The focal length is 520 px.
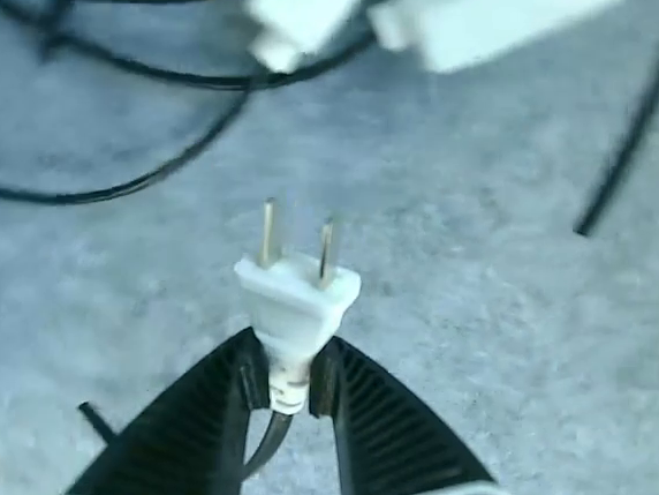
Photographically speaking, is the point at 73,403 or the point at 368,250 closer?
the point at 368,250

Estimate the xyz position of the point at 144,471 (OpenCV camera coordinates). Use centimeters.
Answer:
(-2.9, 3.5, 8.3)

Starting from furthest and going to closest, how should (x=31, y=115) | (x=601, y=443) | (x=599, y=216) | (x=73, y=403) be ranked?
(x=601, y=443)
(x=73, y=403)
(x=599, y=216)
(x=31, y=115)

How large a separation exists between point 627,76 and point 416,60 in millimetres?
66

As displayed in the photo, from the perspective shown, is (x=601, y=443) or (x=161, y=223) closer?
(x=161, y=223)

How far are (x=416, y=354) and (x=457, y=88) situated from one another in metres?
0.100

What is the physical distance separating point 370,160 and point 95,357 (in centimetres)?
12.8

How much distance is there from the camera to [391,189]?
0.568ft

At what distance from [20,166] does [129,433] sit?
0.378 feet

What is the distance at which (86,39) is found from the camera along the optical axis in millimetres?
150

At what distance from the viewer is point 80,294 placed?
18.7 cm

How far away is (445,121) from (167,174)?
91mm

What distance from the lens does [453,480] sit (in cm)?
8.2

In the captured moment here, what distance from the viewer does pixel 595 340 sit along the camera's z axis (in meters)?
0.204

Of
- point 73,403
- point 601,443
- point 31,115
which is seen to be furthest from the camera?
point 601,443

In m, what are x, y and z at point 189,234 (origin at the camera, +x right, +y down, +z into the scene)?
(-0.048, -0.004, 0.178)

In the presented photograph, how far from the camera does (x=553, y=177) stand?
174mm

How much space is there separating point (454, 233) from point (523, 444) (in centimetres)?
10.8

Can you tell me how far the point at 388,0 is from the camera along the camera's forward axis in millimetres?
148

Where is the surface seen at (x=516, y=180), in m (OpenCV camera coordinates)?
(0.063, -0.022, 0.174)

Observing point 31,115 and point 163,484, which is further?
point 31,115

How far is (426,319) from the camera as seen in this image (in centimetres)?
19.6

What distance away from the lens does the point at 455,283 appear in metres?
0.190
